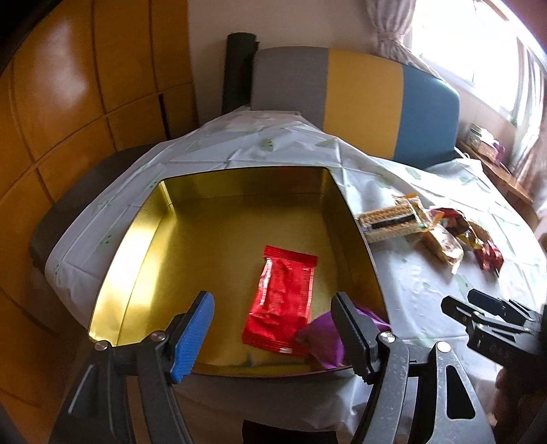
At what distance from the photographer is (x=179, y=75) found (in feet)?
3.010

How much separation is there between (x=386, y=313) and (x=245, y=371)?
0.133m

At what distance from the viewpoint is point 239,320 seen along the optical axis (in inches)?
7.82

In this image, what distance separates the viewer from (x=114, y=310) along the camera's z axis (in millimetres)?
177

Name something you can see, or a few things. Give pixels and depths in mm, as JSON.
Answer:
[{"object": "red packet", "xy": [283, 301], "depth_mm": 190}, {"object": "gold-lined tin", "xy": [239, 184], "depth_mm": 327}, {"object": "white tablecloth", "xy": [427, 290], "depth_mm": 207}, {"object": "wafer pack", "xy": [390, 222], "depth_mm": 261}, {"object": "purple packet", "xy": [325, 337], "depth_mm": 138}]

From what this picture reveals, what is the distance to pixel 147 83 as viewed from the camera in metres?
0.713

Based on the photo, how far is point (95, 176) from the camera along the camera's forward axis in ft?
1.610

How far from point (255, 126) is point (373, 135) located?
600 mm

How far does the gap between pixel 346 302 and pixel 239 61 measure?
4.027 feet

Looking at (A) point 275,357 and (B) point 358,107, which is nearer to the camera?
(A) point 275,357

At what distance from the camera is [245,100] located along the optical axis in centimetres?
95.1

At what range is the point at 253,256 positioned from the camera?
0.256 metres

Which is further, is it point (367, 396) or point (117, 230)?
point (117, 230)

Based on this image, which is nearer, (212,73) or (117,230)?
(117,230)

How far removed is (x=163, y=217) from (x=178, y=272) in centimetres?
12.2

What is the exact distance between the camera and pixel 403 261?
0.240 m

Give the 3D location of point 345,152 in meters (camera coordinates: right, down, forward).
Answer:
(0.175, -0.201, 0.441)

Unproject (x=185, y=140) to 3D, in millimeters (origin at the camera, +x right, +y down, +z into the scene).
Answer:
(-269, -306, 570)
